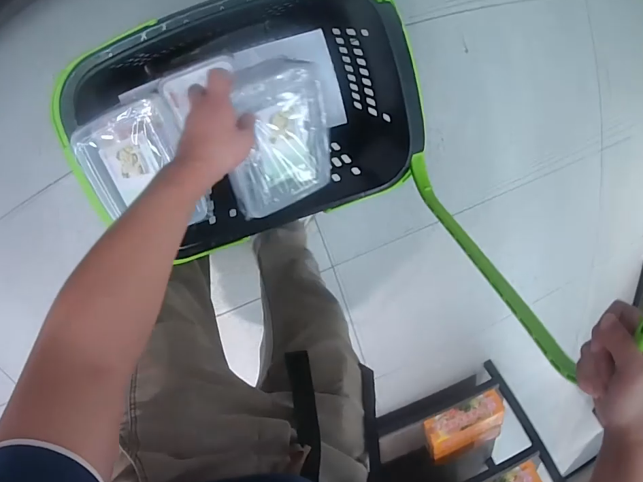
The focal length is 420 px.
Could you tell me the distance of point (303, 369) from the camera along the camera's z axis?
0.52 metres

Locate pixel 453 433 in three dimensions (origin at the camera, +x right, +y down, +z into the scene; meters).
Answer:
(0.614, 0.799, 1.618)

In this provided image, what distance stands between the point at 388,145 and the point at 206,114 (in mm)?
357

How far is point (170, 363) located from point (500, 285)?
416 mm

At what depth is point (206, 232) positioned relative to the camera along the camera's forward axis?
690 millimetres

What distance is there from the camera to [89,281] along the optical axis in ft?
0.86

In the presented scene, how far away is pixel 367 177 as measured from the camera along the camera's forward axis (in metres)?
0.70

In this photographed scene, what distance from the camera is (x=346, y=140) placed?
0.80 meters

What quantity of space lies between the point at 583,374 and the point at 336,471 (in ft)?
1.02

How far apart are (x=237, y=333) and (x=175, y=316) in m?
0.67

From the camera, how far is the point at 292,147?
1.755 feet

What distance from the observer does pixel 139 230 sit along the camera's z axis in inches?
11.89

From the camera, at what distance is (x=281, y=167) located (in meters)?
0.54

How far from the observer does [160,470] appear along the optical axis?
1.226ft

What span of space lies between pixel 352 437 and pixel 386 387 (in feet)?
4.17

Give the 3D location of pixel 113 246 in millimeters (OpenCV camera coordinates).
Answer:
(-156, 2, 289)

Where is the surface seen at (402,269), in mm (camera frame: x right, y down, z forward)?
(269, 89, 1363)
